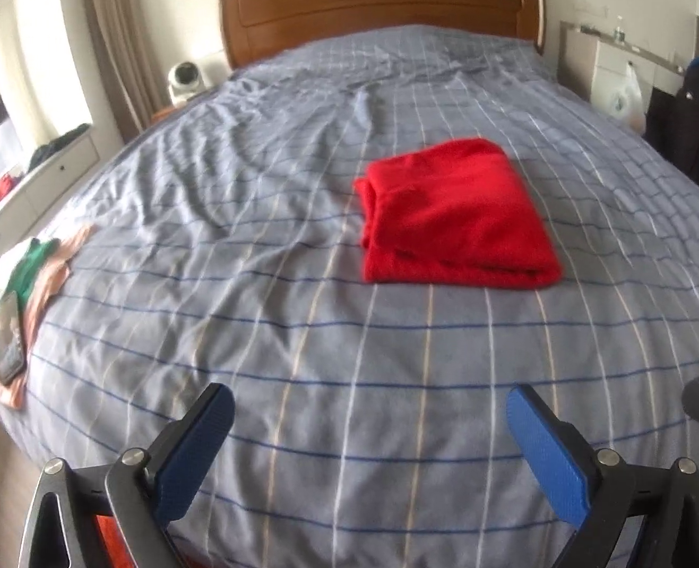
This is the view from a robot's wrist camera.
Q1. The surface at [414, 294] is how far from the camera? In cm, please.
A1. ~26.3cm

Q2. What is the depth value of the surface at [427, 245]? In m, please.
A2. ~0.275m

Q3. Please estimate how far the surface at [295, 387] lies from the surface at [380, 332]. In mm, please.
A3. ~75mm

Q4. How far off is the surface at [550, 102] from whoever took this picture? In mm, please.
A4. ~617mm

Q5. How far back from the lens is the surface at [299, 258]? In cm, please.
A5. ~31.2cm

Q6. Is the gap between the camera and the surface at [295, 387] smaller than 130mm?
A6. no

